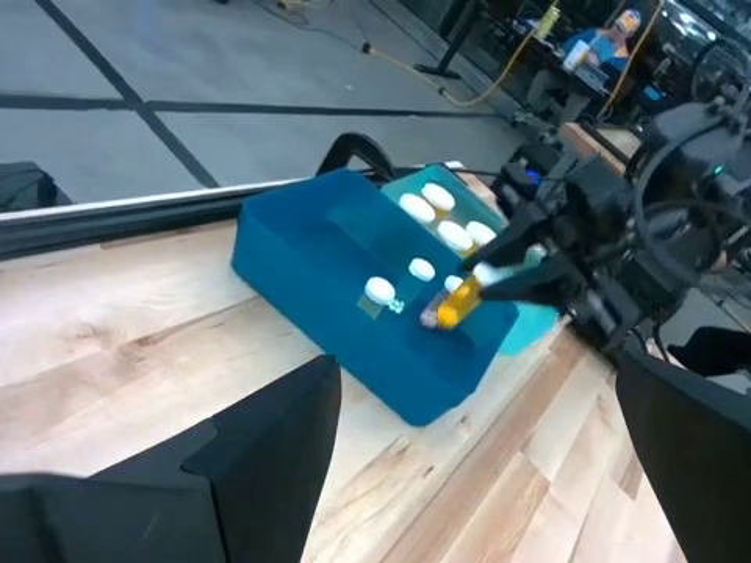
Tell me the distance from the viewpoint to the round white cap @ (379, 290). Use centimetres. Leave out the unit.
Answer: 46.0
Give the lateral move that would center the gripper on the round white cap @ (379, 290). Use centimetres. Leave out the unit. Use signs: + is right.
Answer: -5.8
